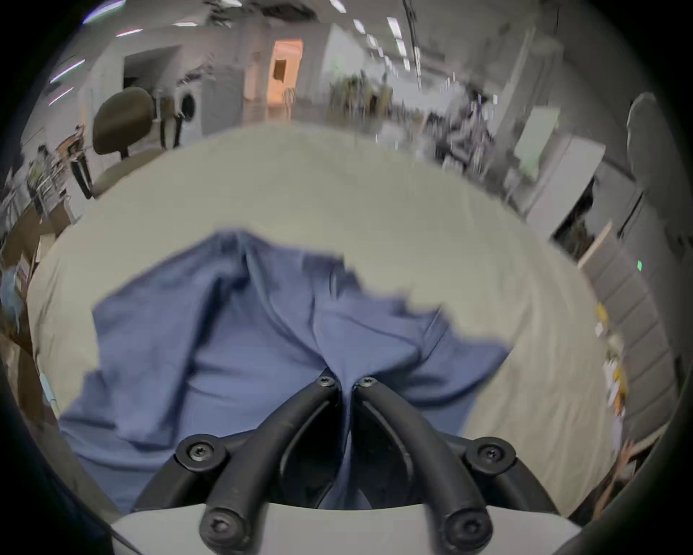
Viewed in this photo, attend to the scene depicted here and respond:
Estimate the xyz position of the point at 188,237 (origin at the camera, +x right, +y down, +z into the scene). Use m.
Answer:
(-0.210, -0.055, 0.219)

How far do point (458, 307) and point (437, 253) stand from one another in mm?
101

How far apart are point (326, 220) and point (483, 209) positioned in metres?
0.575

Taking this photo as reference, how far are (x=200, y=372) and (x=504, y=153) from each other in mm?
4337

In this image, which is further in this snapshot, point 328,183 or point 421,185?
point 421,185

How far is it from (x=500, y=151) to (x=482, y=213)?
3.718 m

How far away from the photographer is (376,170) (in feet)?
1.612

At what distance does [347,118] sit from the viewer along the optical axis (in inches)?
164.66

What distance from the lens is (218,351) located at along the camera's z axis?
14.3 cm

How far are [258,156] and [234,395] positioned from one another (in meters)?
0.493

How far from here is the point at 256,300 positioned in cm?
17.4

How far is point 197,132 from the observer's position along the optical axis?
1.323 m

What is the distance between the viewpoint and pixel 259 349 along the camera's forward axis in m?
0.152

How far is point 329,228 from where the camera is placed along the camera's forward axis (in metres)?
0.282

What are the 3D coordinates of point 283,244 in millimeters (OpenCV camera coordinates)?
(-77, -41, 243)

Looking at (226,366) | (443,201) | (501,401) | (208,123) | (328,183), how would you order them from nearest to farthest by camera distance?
(226,366), (501,401), (328,183), (443,201), (208,123)

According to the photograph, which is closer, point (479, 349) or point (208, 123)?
point (479, 349)

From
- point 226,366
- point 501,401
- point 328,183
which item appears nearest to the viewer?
point 226,366

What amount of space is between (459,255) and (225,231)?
36.9 centimetres

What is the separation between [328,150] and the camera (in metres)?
0.526

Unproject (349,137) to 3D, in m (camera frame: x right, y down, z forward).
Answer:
(0.010, -0.580, 0.717)

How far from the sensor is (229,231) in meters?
0.237

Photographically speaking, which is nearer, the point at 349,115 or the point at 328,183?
the point at 328,183
